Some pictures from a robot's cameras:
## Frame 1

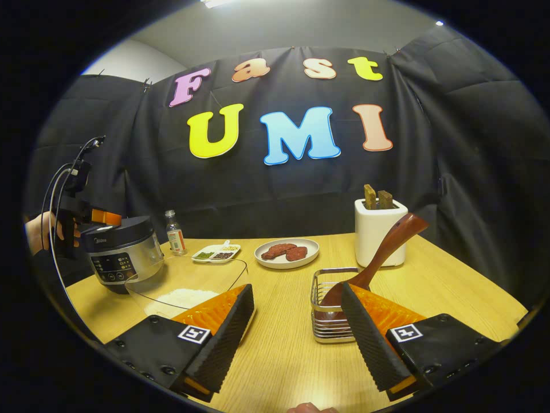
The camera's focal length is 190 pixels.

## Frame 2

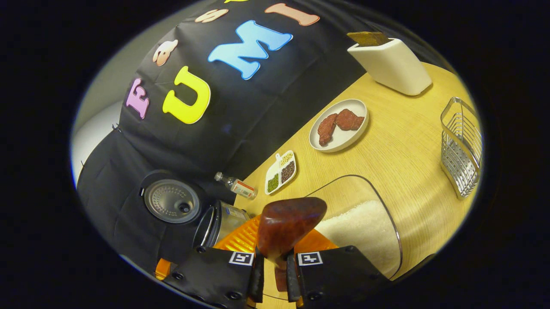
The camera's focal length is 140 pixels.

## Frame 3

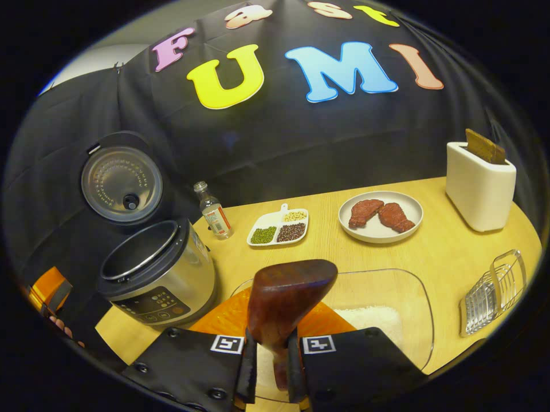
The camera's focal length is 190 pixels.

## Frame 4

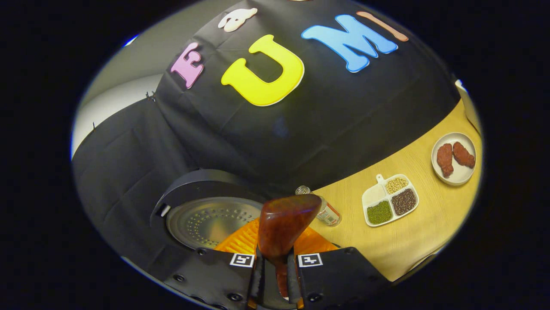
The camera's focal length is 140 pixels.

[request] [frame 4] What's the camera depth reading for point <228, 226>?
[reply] 6.7 in
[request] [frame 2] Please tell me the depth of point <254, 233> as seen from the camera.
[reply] 3.8 in
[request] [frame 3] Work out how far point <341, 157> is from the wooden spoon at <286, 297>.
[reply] 24.2 in
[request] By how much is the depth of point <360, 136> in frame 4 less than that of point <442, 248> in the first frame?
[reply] 4.9 in
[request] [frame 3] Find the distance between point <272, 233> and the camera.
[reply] 18.3 in
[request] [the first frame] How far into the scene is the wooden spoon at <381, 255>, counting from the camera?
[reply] 6.6 in
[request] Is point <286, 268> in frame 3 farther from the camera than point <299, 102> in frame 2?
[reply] nope
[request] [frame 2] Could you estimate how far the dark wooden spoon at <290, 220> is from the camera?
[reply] 2.4 in
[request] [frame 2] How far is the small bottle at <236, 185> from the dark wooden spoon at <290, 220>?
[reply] 19.4 in
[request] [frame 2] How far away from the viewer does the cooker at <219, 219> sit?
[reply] 9.9 in
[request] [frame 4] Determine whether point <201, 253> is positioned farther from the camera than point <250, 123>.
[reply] nope
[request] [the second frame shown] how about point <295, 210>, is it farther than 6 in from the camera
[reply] nope
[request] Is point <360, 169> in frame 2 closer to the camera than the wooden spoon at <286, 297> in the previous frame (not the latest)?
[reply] nope
